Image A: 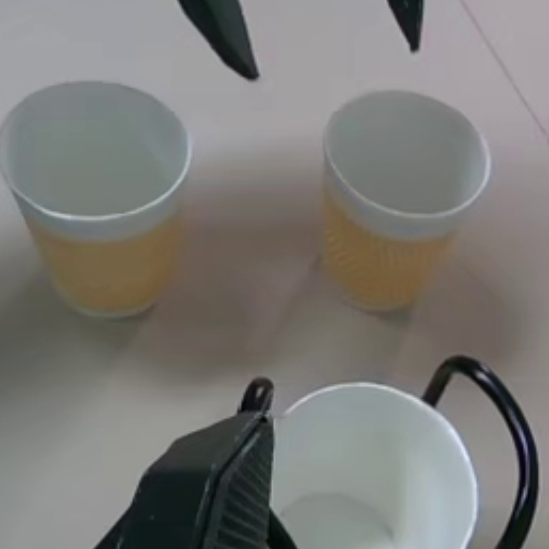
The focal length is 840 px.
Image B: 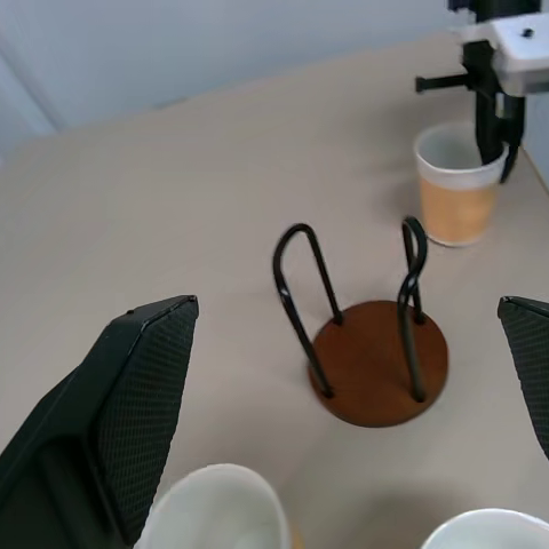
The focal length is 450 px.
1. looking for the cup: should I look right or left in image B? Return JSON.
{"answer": "right"}
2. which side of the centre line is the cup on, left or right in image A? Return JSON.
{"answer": "left"}
